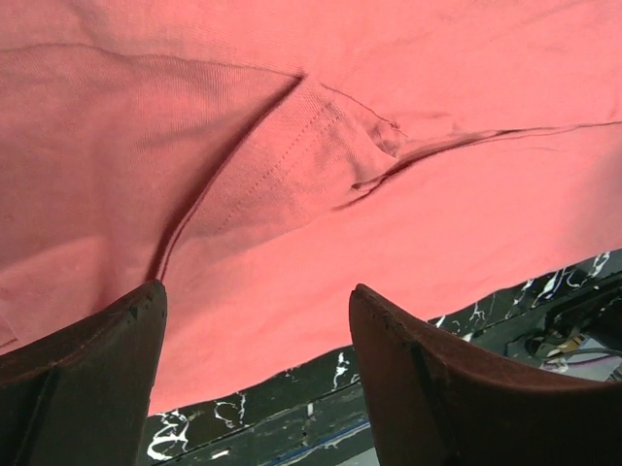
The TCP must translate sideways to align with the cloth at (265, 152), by 4mm to the right.
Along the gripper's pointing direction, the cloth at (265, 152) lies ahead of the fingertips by 56mm.
